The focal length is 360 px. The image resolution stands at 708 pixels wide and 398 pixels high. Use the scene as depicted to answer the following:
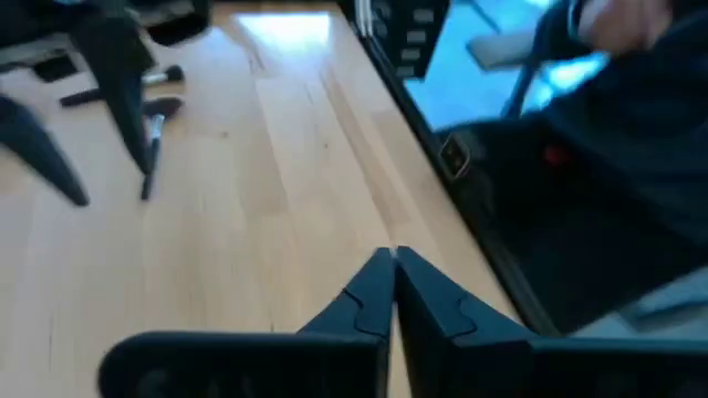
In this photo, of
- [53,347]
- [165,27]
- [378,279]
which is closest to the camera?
[378,279]

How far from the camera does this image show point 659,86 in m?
0.50

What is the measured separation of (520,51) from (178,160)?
677 mm

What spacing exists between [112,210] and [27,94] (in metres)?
0.21

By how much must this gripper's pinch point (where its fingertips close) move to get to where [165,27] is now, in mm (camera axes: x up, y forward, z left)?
(129, 111, 130)

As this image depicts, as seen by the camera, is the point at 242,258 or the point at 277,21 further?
the point at 277,21

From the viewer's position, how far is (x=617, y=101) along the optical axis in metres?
0.55

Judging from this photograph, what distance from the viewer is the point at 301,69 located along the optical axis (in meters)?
0.54

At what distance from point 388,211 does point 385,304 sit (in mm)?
337

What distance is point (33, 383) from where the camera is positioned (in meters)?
0.26

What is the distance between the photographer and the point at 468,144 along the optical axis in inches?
16.37

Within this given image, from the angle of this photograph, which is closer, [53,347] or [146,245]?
[53,347]

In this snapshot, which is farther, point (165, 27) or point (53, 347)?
point (53, 347)

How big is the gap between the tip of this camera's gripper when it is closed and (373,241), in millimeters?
270

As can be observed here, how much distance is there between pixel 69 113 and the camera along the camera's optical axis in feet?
1.36

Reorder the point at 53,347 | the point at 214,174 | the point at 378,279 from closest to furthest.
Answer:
the point at 378,279
the point at 53,347
the point at 214,174

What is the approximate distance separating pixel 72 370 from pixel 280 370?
0.33 meters

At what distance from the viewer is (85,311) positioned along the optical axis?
0.963ft

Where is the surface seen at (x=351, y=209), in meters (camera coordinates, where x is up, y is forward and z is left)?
(-0.007, 0.399, 0.007)

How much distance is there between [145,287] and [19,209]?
152 millimetres

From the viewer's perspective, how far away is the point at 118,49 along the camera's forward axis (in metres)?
0.19

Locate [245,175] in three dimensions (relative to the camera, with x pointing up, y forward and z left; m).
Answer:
(0.031, 0.402, 0.126)

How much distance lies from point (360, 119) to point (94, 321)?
1.192ft

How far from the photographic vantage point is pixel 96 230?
0.34m

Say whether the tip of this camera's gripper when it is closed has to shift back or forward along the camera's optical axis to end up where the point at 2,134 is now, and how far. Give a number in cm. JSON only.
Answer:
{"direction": "forward", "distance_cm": 6.4}

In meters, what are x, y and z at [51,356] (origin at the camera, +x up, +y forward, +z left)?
(-0.118, 0.272, 0.234)

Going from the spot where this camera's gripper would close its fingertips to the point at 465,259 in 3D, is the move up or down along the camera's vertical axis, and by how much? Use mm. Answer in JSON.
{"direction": "down", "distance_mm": 41}
